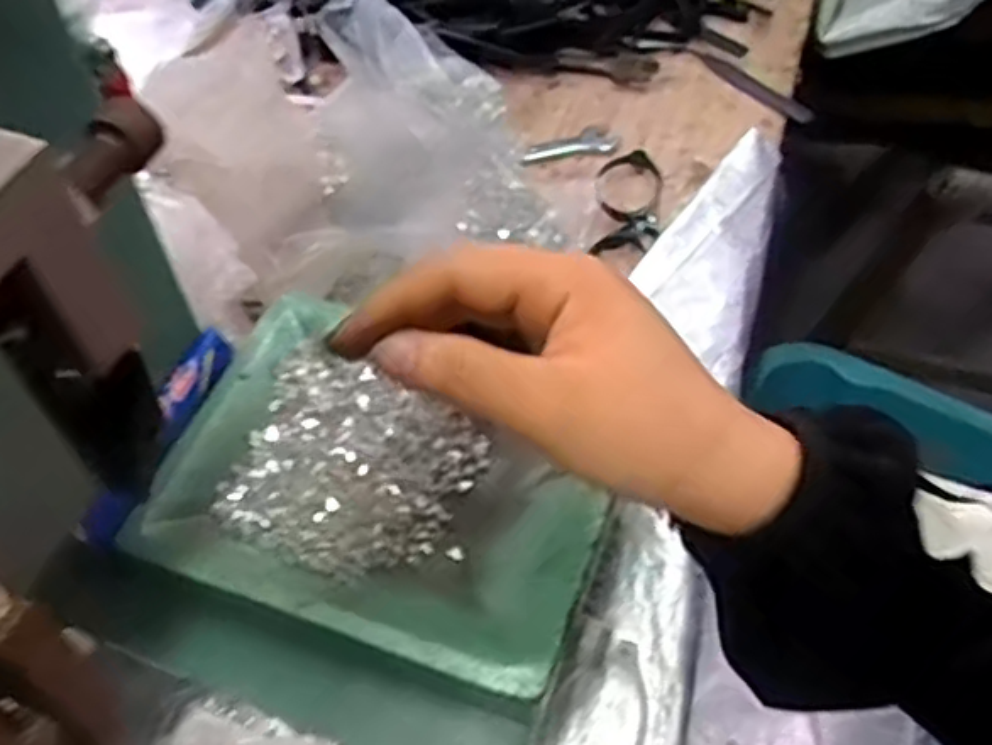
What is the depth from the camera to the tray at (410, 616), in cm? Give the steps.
Edges: (195, 415), (587, 563)
Real size parallel to the image plane ≈ 18.7 cm
Size in pixels = √((587 - 195)² + (563 - 415)²) = 419 px
Focal length ≈ 940 px
Distance from the camera = focal length × real size / size in pixels = 940 × 18.7 / 419 = 42.0 cm
